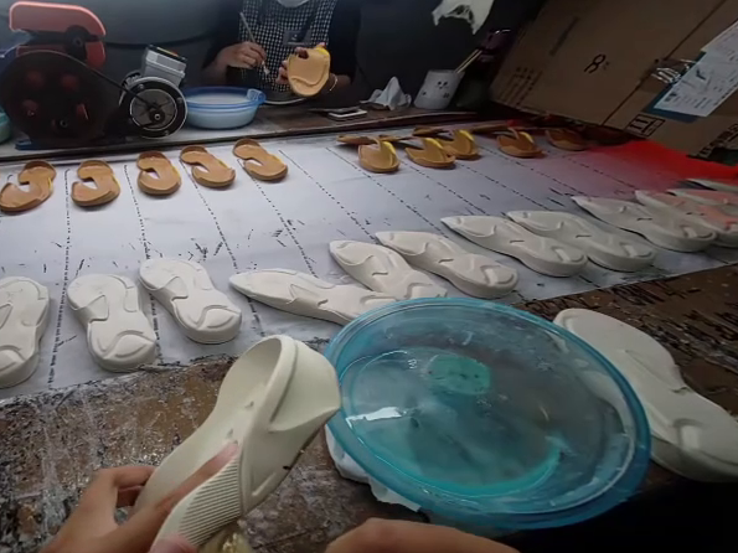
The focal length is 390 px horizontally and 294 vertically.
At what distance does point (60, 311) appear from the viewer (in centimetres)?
41.9

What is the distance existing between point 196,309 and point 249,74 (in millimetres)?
1245

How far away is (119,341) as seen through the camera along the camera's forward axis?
37.2cm

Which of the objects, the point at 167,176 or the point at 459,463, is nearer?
the point at 459,463

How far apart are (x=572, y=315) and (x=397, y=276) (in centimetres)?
20.3

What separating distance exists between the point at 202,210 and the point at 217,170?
0.206 metres

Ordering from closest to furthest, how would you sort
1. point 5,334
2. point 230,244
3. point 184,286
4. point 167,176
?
point 5,334
point 184,286
point 230,244
point 167,176

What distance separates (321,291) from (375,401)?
21.4 cm

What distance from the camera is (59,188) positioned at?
26.91 inches

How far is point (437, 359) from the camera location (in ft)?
1.465

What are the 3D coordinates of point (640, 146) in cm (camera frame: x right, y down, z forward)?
(59.4, -40.0, 138.1)

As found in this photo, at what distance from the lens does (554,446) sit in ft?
1.295

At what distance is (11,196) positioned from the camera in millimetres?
615

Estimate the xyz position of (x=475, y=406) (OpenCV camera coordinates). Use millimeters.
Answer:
(91, 157, 410)

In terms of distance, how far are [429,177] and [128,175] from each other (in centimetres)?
67.0

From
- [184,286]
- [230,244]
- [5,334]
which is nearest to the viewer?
[5,334]

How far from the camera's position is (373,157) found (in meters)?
1.066

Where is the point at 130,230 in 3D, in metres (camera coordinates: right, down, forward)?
(-0.397, -0.120, 0.621)

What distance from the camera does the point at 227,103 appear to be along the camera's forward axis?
3.635 ft

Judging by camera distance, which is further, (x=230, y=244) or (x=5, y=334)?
(x=230, y=244)

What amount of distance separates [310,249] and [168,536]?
60.3 cm

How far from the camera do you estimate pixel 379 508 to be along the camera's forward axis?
31.7cm
